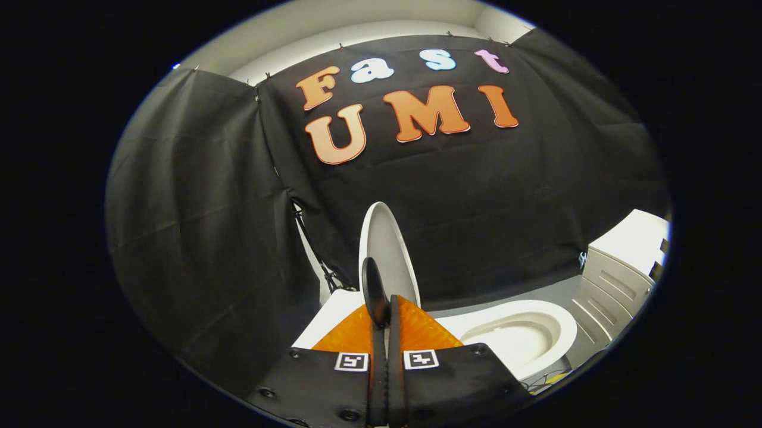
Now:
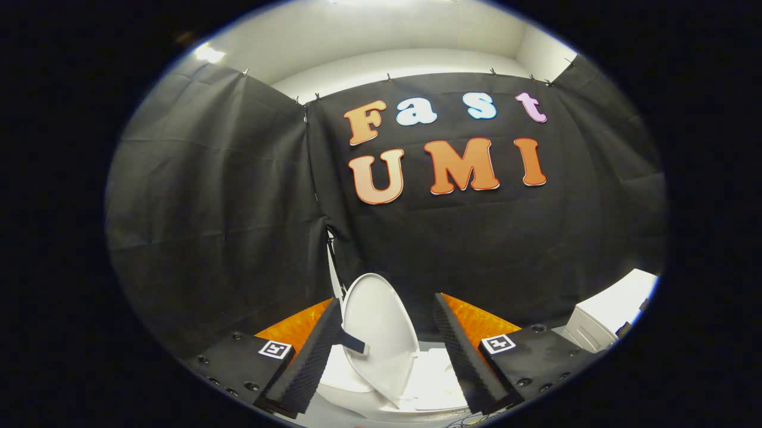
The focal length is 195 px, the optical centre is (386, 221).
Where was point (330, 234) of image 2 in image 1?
[297, 207]
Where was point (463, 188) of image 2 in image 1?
[432, 132]
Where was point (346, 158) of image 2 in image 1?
[301, 124]
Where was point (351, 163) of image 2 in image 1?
[307, 127]
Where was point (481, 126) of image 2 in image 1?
[442, 76]
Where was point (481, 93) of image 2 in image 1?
[438, 50]
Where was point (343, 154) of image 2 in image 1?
[299, 122]
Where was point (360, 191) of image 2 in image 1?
[320, 153]
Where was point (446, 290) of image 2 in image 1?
[434, 248]
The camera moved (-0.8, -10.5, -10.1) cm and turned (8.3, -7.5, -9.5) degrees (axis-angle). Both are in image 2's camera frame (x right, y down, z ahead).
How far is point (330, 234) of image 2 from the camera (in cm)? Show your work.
Match in image 1: (297, 207)
Lens distortion: too large to triangulate
Depth ≈ 125.7 cm
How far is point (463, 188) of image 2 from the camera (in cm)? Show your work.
Match in image 1: (432, 132)
Lens distortion: too large to triangulate
Depth ≈ 95.0 cm
